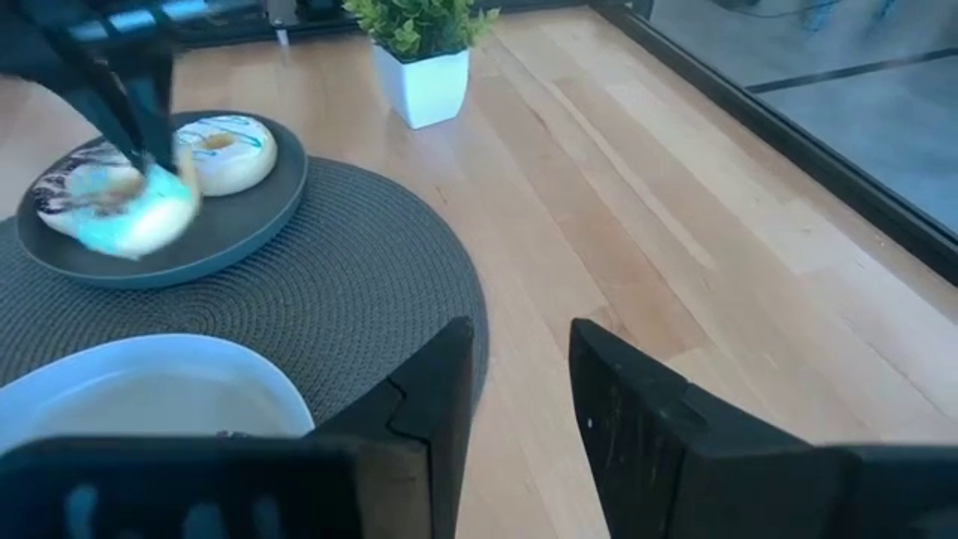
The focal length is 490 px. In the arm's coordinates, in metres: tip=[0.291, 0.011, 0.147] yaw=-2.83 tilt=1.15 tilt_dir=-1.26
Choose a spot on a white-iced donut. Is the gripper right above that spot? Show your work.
White-iced donut: at (226, 150)
Going straight down, the gripper lands: below the image
Offset right in the image ~ -0.206 m
Offset up in the image ~ 0.264 m
Image right, in the arm's axes = (cos(yaw), sin(yaw)) = (cos(-2.83), sin(-2.83)) = (-0.952, -0.307)
Image up, in the arm's axes = (-sin(yaw), cos(yaw)) = (0.307, -0.952)
Move = offset right * image right + offset up * image up = -0.206 * (-0.952, -0.307) + 0.264 * (0.307, -0.952) = (0.277, -0.188) m
New position = tip + move = (0.291, 0.011) + (0.277, -0.188) = (0.568, -0.177) m
Length of the move = sqrt(0.277**2 + (-0.188)**2) = 0.335 m
Lined up (within 0.02 m)? 0.335 >= 0.02, so no
